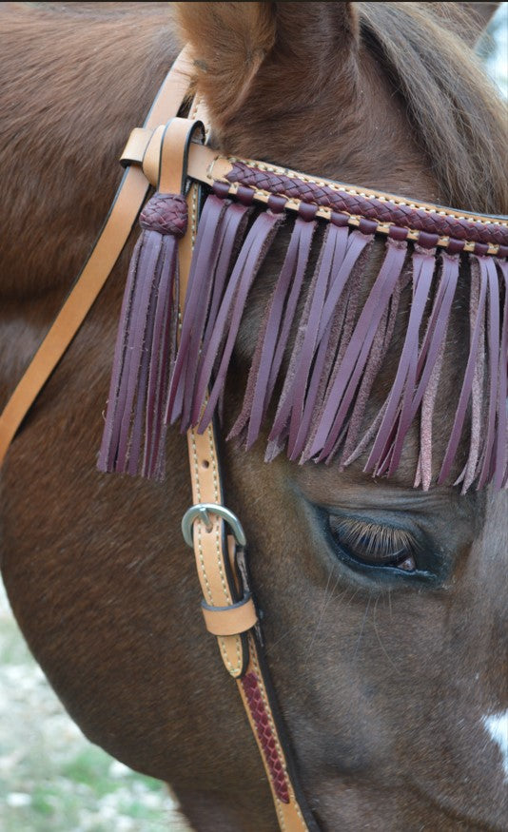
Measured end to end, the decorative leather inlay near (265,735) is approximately 7 cm.
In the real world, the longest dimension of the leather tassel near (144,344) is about 13 cm.
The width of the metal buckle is 3 cm.
